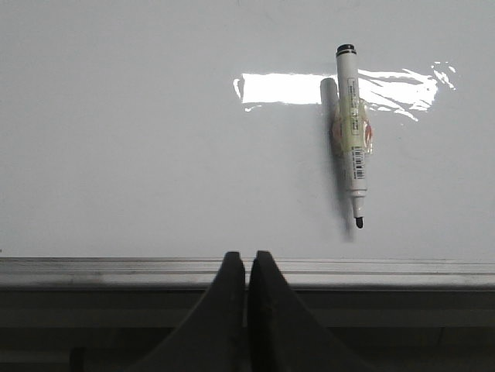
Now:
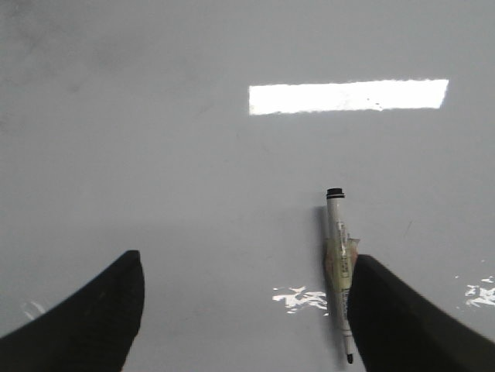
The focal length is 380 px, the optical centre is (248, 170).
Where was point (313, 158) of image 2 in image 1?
[321, 27]
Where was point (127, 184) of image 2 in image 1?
[114, 40]
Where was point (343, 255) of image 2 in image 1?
[354, 112]
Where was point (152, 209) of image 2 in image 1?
[141, 67]
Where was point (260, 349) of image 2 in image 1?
[258, 215]
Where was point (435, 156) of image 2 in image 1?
[452, 32]
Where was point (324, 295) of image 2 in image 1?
[330, 164]
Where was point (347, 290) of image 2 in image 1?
[358, 148]
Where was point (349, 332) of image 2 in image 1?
[359, 192]
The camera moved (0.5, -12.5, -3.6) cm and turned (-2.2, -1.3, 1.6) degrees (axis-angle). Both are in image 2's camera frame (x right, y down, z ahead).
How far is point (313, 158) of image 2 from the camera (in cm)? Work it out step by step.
Same point in image 1: (321, 27)
Lens distortion: small
Without the rotation = (321, 27) rotated by (2.2, 1.3, -1.6) degrees = (327, 7)
Disparity in y = 7 − 158 = -151 px
Pixels from centre = 7 − 170 = -163 px
Depth = (focal length × move down − pixels from centre × move ahead) / disparity = (380 × (-12.5) − (-163) × (-3.6)) / (-151) = (-4750 − 586.8) / (-151) = -5336.8 / (-151) = 35.3 cm
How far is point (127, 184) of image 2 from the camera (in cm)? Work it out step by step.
Same point in image 1: (114, 40)
Lens distortion: small
Without the rotation = (114, 40) rotated by (2.2, 1.3, -1.6) degrees = (118, 28)
Disparity in y = 28 − 184 = -156 px
Pixels from centre = 28 − 170 = -142 px
Depth = (focal length × move down − pixels from centre × move ahead) / disparity = (380 × (-12.5) − (-142) × (-3.6)) / (-156) = (-4750 − 511.2) / (-156) = -5261.2 / (-156) = 33.7 cm
